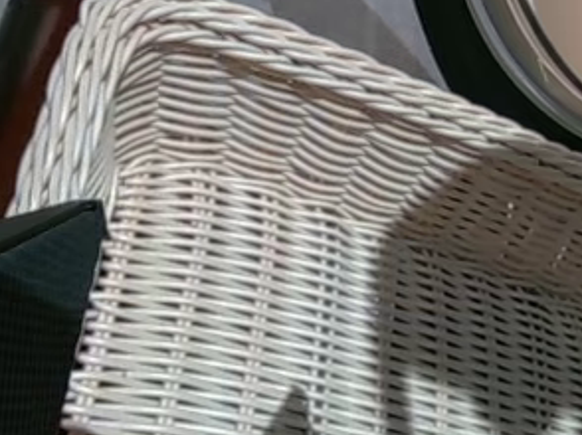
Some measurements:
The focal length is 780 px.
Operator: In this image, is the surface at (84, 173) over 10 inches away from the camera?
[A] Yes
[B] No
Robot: B
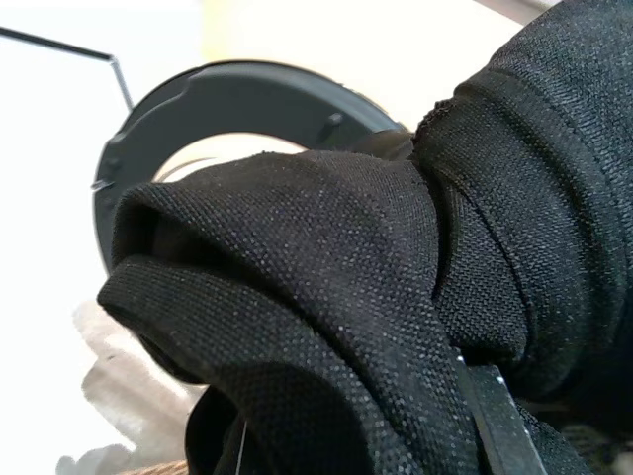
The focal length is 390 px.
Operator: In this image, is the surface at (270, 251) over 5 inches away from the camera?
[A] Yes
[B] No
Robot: B
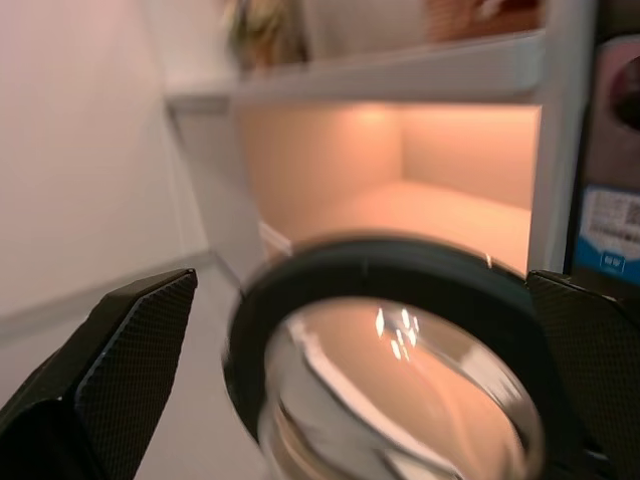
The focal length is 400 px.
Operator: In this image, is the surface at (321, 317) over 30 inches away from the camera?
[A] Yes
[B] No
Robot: B
